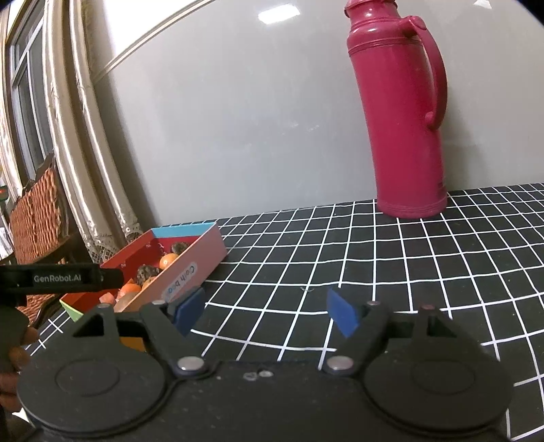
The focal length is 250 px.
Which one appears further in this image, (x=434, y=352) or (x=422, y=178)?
(x=422, y=178)

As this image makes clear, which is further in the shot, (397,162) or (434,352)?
(397,162)

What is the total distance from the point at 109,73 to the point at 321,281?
2.718 feet

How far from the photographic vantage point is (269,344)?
0.218 metres

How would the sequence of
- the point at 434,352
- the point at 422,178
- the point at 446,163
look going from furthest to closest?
the point at 446,163 → the point at 422,178 → the point at 434,352

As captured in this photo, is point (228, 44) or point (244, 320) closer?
point (244, 320)

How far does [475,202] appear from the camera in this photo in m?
0.325

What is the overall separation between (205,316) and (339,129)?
40.0 centimetres

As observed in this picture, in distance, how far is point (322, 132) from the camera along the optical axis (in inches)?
18.13

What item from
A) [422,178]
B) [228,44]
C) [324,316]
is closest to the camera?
[324,316]

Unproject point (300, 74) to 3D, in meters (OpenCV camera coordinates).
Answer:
(0.066, -0.304, 0.422)

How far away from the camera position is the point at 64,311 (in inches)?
13.60

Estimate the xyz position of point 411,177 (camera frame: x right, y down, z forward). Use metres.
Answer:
(0.215, -0.079, 0.326)

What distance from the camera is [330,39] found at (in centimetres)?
36.7

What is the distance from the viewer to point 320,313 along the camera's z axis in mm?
237

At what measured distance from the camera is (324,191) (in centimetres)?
51.0

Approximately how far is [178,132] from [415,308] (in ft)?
2.008

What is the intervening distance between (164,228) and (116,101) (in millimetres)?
504

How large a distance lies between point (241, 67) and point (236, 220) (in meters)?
0.339

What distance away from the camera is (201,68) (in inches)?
18.89

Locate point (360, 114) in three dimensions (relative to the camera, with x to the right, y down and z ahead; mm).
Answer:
(177, -219, 418)

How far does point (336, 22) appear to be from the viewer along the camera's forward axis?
345 mm

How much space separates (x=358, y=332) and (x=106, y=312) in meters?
0.086
